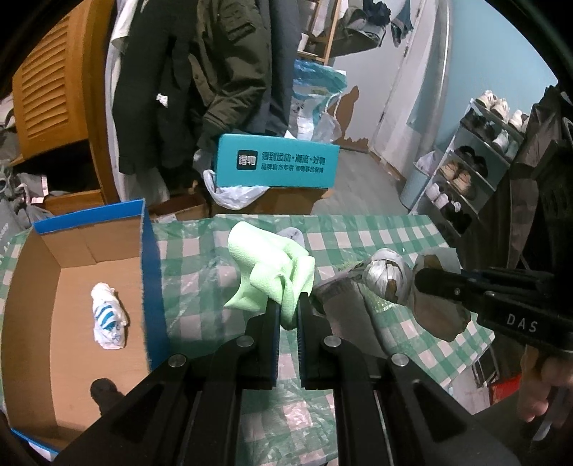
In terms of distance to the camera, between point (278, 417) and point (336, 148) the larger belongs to point (336, 148).
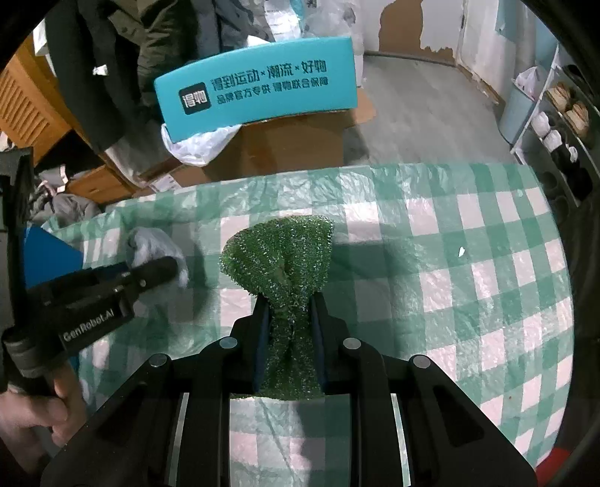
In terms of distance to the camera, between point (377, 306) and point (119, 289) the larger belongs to point (377, 306).
